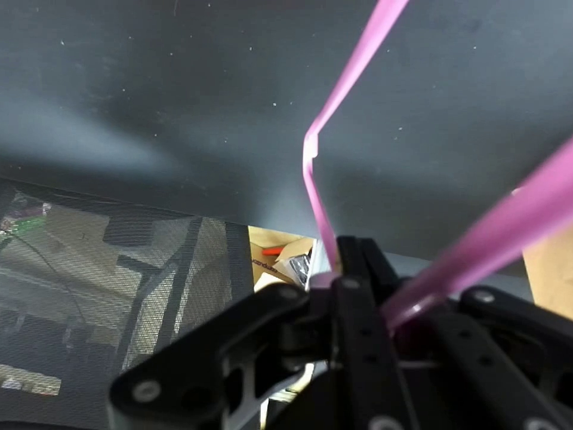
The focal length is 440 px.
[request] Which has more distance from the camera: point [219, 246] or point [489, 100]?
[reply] point [219, 246]
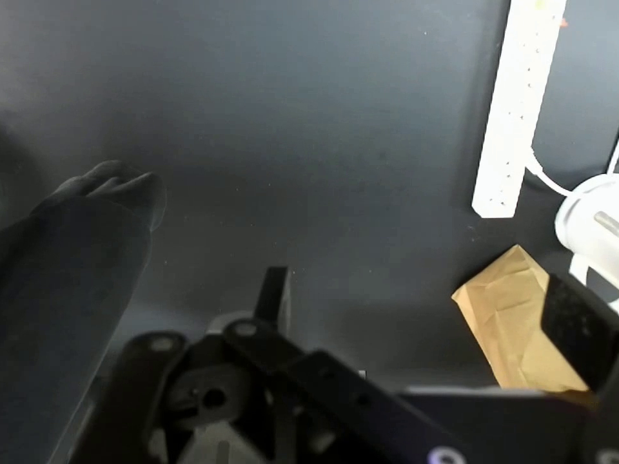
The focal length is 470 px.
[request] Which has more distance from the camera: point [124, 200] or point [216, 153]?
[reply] point [216, 153]
